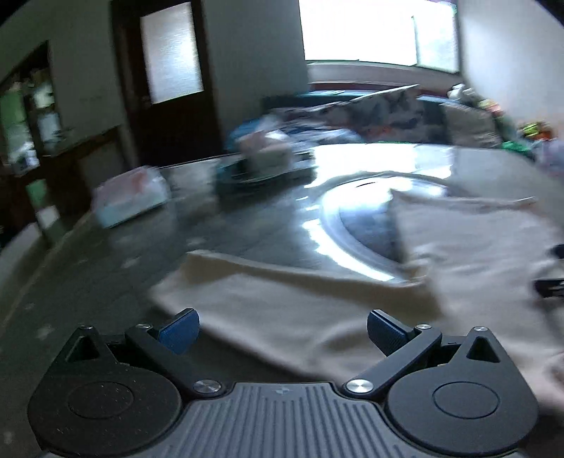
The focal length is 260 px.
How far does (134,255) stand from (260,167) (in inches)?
10.15

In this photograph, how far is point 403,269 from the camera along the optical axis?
238 mm

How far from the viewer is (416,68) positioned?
2167 mm

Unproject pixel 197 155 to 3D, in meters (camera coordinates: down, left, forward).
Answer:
(-0.856, 0.800, 2.243)

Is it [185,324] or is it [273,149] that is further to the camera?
[273,149]

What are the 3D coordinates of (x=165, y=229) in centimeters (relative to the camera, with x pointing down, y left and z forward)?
(-2.5, 16.7, 34.2)

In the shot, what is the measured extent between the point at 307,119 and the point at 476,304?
1875mm

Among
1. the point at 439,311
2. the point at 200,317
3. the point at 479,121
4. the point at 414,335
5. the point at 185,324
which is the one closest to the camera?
the point at 414,335

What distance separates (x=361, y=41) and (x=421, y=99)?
1110 mm

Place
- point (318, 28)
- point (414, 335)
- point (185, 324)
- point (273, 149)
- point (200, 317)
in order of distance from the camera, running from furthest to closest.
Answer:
1. point (318, 28)
2. point (273, 149)
3. point (200, 317)
4. point (185, 324)
5. point (414, 335)

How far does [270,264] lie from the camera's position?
0.859ft

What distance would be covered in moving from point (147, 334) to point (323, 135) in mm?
1778

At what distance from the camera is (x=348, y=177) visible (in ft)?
1.396

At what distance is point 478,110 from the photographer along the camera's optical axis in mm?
1689

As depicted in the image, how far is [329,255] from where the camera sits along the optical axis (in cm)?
26.7

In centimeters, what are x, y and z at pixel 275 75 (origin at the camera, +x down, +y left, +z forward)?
(-137.5, 6.9, 177.6)

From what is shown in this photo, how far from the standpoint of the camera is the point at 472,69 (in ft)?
6.358

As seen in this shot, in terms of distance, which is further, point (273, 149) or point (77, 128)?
point (77, 128)

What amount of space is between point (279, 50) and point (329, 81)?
2.364ft

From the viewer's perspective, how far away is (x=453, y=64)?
215.0 cm

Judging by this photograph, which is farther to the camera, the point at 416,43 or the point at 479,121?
the point at 416,43

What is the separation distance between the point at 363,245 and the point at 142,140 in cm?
251.7

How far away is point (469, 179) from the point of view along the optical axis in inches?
15.71
